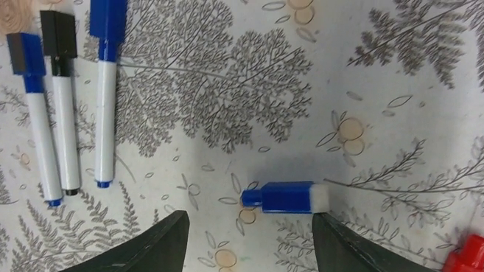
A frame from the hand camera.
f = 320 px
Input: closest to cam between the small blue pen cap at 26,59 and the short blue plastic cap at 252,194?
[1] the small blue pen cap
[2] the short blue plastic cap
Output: [2] the short blue plastic cap
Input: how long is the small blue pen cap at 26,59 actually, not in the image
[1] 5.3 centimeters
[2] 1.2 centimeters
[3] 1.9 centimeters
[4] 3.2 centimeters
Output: [4] 3.2 centimeters
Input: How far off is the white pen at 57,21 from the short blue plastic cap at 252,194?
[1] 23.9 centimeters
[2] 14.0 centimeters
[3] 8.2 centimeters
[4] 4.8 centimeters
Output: [2] 14.0 centimeters
